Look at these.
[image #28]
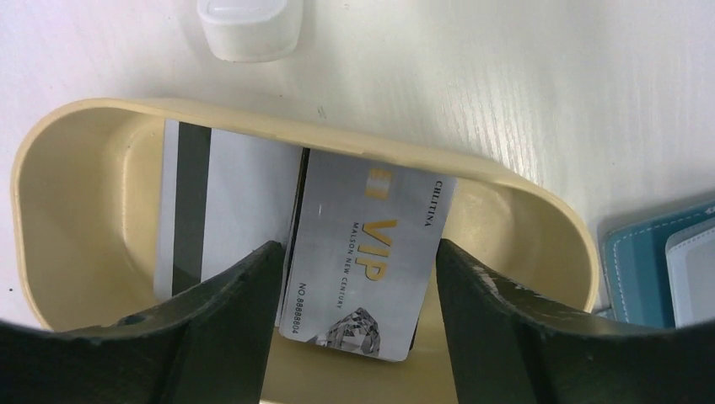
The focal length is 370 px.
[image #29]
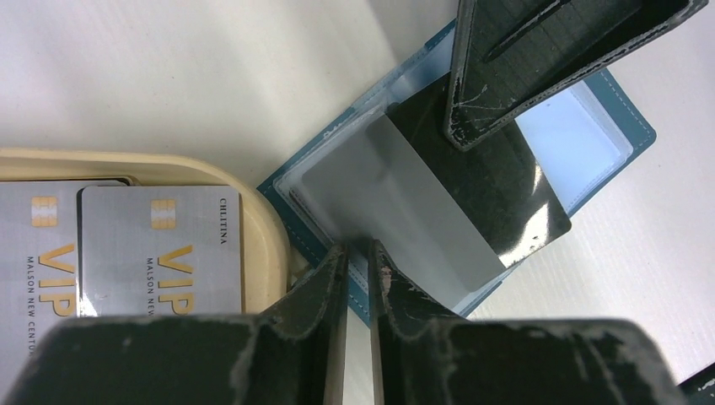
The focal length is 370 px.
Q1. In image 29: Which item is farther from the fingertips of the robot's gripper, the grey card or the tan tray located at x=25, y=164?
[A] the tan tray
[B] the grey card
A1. A

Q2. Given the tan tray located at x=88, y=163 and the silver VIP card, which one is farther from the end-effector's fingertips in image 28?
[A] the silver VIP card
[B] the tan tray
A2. B

